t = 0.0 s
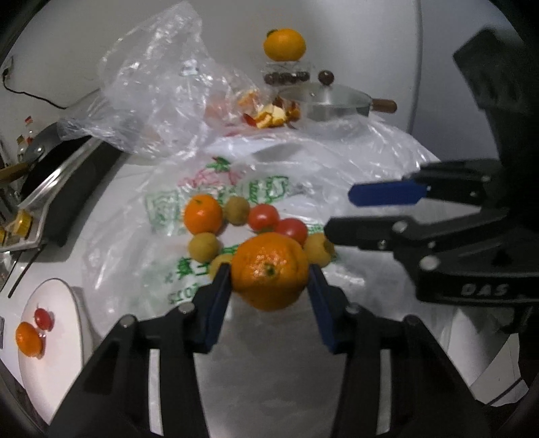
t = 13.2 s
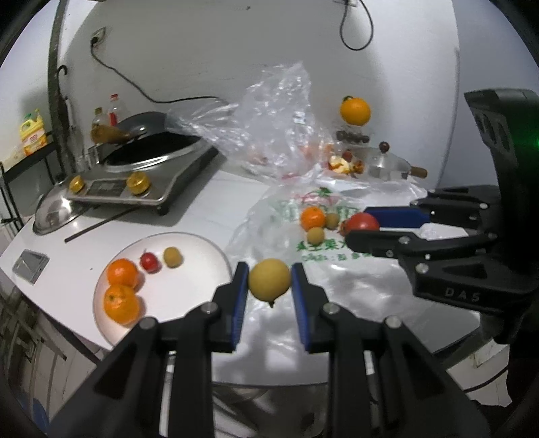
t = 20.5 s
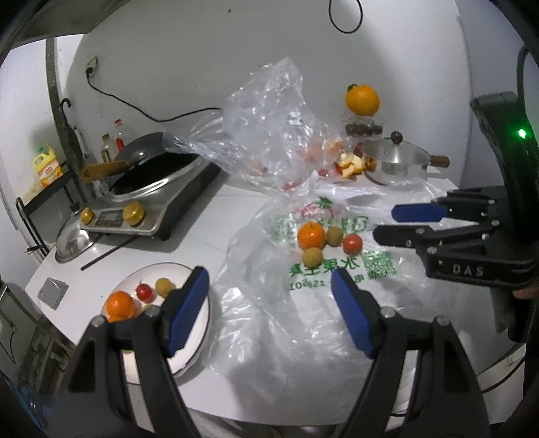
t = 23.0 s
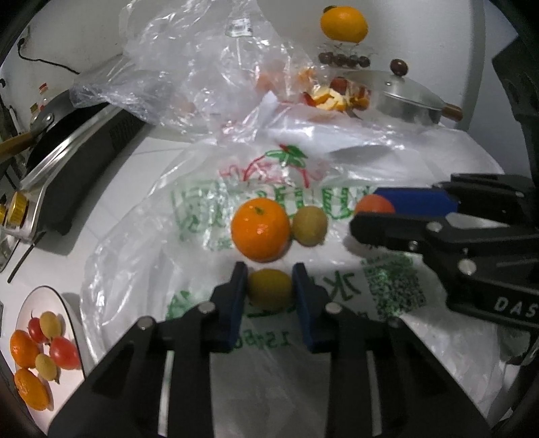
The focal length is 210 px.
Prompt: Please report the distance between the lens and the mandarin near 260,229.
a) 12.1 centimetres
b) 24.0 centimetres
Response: a)

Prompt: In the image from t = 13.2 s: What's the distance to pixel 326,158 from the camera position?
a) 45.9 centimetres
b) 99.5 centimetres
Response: a)

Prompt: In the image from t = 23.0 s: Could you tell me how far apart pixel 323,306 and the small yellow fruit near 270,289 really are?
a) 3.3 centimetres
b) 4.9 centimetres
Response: a)

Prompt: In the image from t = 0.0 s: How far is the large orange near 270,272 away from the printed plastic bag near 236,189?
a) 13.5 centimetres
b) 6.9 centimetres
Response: a)

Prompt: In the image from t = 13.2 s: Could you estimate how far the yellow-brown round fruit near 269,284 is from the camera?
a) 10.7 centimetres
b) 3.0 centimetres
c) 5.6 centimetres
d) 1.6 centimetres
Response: a)

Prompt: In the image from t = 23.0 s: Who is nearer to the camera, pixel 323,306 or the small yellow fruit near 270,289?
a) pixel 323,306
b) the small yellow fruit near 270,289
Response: a)

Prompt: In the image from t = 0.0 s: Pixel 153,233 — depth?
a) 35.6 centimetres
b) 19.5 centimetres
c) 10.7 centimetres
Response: b)

